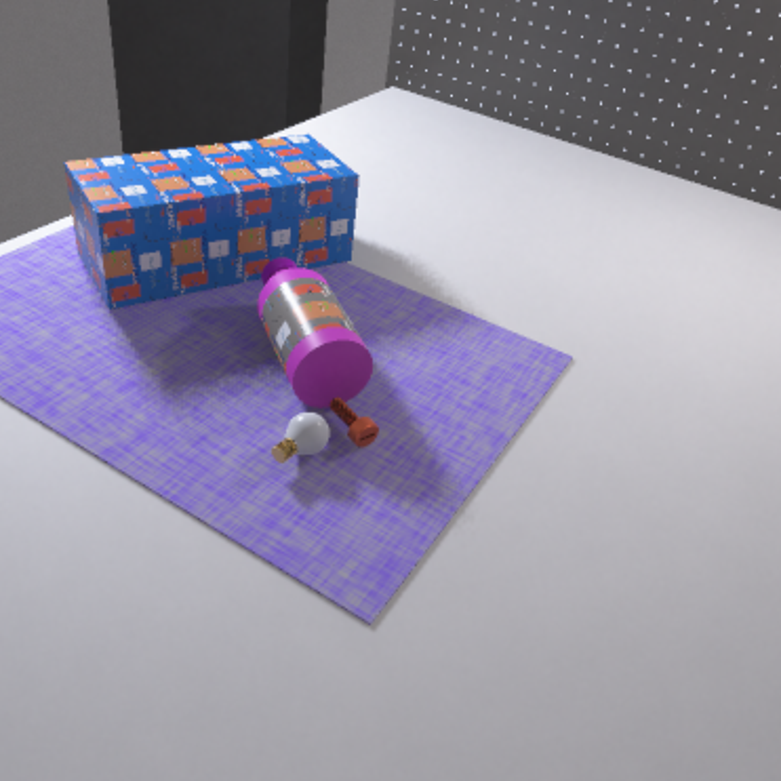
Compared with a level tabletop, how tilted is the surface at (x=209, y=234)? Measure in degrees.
90 degrees
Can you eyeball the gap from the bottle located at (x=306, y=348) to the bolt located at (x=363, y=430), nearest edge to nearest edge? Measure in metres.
0.005m
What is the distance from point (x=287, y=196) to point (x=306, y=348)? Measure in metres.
0.176m
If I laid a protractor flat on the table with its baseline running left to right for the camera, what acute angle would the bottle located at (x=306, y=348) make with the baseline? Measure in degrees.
68 degrees
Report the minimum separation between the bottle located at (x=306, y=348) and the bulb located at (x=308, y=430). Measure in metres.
0.022m
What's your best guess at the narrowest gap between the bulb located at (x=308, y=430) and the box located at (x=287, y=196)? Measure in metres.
0.187m
